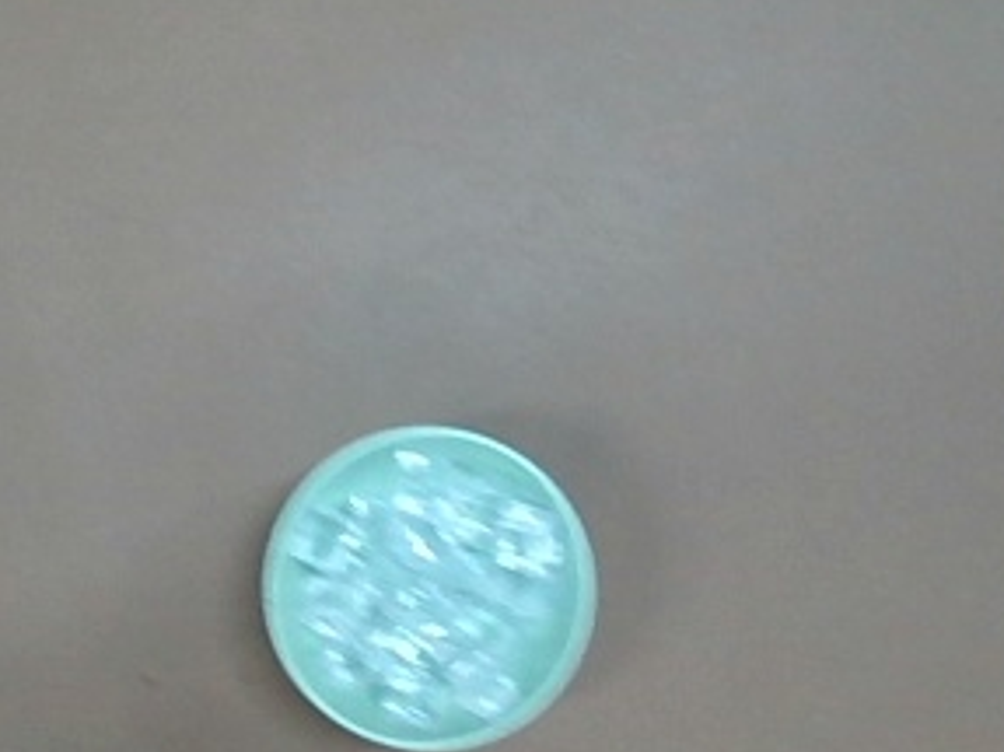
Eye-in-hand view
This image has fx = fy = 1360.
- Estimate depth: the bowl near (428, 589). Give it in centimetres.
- 57.8 cm
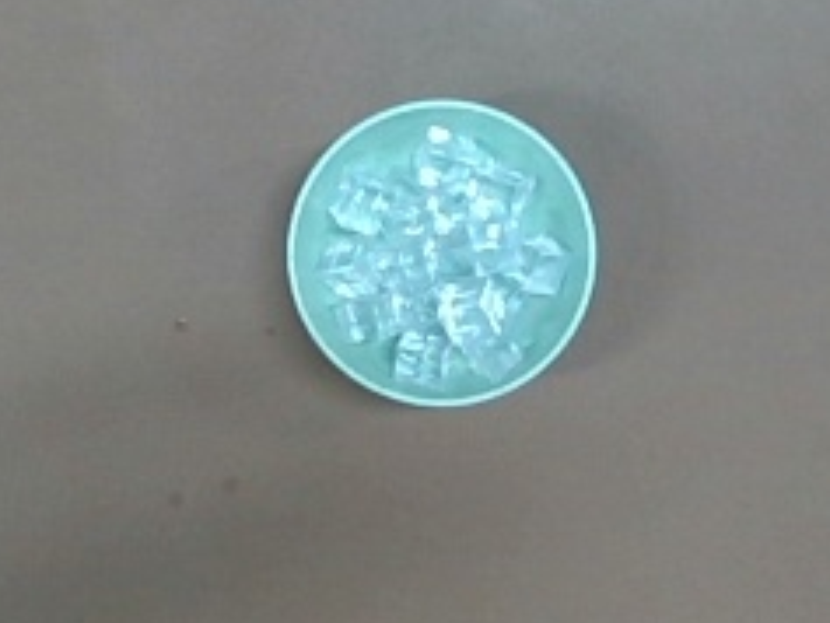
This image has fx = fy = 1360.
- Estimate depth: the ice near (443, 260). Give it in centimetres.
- 60.9 cm
